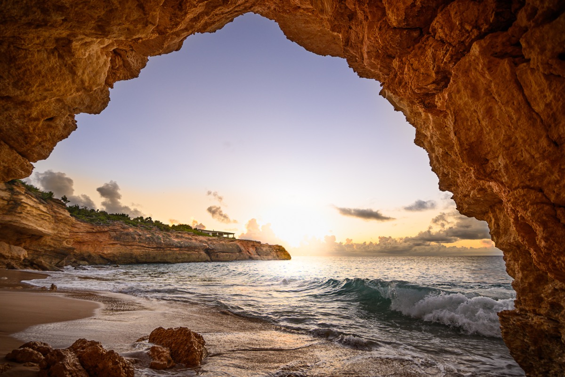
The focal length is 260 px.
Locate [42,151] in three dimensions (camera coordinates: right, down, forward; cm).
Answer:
(-568, -87, 609)

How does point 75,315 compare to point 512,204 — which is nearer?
point 512,204

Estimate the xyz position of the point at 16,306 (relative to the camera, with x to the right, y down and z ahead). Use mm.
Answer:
(-7310, 3244, 7082)

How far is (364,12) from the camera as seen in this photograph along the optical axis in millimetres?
4625

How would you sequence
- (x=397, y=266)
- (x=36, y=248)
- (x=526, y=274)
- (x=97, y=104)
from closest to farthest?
(x=526, y=274) → (x=97, y=104) → (x=36, y=248) → (x=397, y=266)

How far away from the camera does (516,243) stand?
4816 millimetres

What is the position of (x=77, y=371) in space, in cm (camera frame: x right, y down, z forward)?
(-238, 212, 299)

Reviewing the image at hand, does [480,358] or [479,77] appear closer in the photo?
[479,77]

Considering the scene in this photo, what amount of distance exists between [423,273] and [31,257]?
39146 millimetres

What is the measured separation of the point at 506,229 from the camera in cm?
511

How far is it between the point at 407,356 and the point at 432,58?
19.4 feet

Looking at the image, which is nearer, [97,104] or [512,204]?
[512,204]

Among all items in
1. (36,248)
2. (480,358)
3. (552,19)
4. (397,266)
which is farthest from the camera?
(397,266)

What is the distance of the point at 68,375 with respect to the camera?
2.88m

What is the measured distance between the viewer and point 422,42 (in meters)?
3.88

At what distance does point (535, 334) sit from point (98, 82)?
9.97 meters

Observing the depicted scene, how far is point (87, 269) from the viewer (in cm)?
2848

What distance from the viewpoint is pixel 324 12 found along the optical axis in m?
5.97

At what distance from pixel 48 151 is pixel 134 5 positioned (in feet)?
15.3

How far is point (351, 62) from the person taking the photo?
25.7ft

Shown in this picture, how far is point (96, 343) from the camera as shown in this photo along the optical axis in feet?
11.6

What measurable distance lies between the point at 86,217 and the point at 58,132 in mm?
45509

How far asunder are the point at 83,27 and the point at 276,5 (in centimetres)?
504
